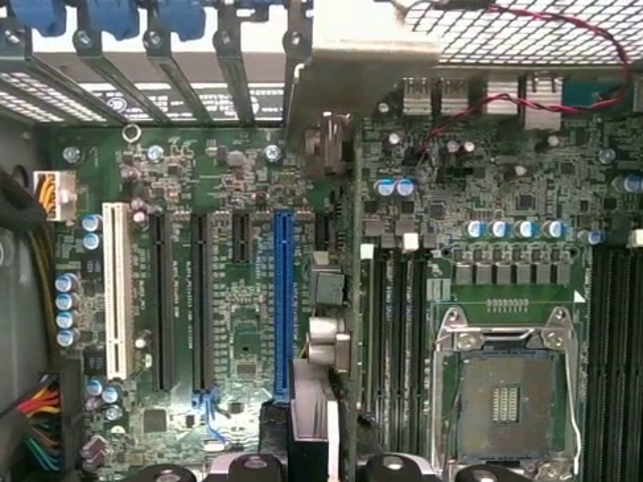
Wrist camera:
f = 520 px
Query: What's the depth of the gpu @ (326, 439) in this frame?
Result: 11.4 centimeters or so.
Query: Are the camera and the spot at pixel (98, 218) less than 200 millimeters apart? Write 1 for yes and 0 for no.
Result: 0
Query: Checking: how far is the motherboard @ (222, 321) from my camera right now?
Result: It's 26.0 centimeters away.
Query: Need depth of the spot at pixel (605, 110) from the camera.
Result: Somewhere near 26.8 centimeters.
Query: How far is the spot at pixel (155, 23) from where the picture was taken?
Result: Maybe 14.7 centimeters.
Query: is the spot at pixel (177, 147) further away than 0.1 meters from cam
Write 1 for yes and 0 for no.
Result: 1
